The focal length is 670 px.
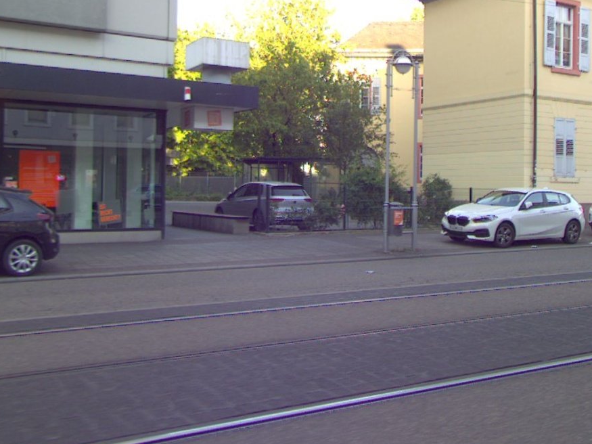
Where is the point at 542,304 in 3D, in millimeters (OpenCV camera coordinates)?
(2852, 914, 7770)

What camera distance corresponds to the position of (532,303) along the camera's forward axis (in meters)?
7.76

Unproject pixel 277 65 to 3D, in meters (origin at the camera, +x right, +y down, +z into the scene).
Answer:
(-0.94, -7.53, 33.01)

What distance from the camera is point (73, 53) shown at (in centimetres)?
1548

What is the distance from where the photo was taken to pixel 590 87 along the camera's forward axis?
24.5 metres

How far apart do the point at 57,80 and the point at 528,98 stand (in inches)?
632

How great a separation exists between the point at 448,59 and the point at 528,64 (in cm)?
362

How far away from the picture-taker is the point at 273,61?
107ft

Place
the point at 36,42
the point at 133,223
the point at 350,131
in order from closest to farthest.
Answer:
the point at 36,42, the point at 133,223, the point at 350,131

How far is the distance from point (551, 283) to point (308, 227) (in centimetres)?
1014

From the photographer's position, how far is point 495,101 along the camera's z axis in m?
23.6

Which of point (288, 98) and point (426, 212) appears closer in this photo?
point (426, 212)

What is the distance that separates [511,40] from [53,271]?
17917 millimetres

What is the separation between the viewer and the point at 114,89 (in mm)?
14072

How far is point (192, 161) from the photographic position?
72.5m

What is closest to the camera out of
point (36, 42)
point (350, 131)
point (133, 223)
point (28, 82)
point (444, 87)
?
point (28, 82)

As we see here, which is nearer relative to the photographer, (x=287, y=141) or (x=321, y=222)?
(x=321, y=222)

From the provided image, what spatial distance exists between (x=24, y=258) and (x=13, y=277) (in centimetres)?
40

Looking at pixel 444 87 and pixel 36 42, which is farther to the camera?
pixel 444 87

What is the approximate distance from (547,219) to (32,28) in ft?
45.0

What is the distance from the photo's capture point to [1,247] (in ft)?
35.8

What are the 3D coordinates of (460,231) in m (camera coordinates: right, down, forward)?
(4.18, 0.23, 16.93)

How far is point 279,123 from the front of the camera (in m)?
31.7
